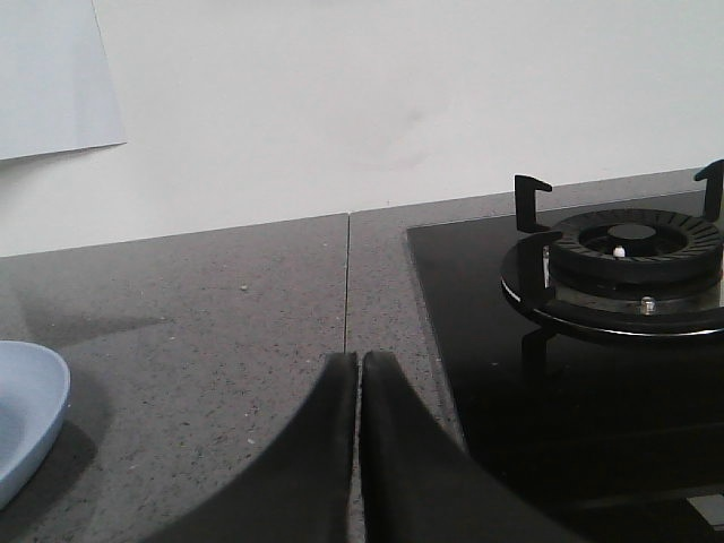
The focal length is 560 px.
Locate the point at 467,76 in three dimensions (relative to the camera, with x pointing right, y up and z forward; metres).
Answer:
(0.110, 0.188, 0.598)

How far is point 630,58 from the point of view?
23.25 inches

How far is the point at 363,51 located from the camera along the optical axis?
59.1cm

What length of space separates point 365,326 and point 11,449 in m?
0.21

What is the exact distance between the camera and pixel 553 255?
394 millimetres

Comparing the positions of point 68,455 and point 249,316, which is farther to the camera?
point 249,316

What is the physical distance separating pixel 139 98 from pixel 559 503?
22.44 inches

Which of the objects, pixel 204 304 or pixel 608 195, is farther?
pixel 608 195

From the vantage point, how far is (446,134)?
24.32 inches

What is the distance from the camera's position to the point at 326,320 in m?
0.40

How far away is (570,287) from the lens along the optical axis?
365 mm

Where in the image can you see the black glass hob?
(543, 373)

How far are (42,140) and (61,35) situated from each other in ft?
0.36

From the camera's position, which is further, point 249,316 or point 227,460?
point 249,316

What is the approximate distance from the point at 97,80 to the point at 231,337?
0.37 metres

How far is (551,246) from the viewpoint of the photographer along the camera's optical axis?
1.331 feet

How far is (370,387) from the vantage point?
0.10 meters

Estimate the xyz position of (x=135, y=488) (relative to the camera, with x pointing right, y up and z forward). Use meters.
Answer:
(-0.106, -0.109, 0.262)
